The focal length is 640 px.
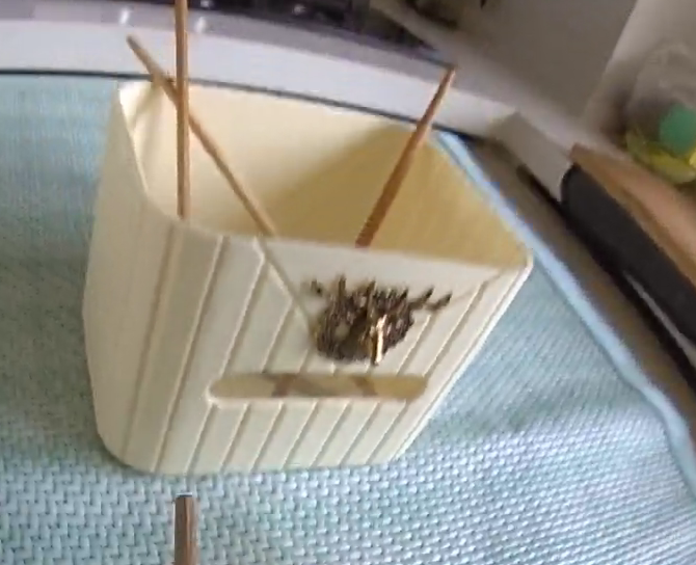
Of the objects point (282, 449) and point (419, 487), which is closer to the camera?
point (282, 449)

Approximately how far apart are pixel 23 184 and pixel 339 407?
0.895 ft

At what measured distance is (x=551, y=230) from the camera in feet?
2.26

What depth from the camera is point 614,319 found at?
0.59 m

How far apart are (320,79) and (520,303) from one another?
1.029 feet

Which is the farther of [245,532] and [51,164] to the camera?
[51,164]

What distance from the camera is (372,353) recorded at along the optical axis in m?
0.26

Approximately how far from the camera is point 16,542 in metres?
0.21

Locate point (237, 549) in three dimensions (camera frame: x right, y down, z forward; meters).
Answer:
(-0.045, 0.113, 0.252)

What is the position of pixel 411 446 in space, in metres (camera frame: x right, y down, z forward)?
(0.036, 0.087, 0.344)

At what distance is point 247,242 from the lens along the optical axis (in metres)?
0.21

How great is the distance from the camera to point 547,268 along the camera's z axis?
606 mm

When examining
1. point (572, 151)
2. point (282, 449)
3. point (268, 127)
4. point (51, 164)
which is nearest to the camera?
point (282, 449)

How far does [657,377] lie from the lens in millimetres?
546

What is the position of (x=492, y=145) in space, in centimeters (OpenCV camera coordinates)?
(19.2, -18.1, 81.1)

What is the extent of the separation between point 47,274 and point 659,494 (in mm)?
437

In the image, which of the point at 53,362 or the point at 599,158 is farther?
the point at 599,158

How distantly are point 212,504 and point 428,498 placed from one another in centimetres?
11.7

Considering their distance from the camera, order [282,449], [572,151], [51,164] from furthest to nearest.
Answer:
[572,151]
[51,164]
[282,449]

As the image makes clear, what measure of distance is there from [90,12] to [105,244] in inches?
15.93

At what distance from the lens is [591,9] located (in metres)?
0.93

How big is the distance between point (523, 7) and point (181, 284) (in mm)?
1061

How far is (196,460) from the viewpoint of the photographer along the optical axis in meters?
0.27
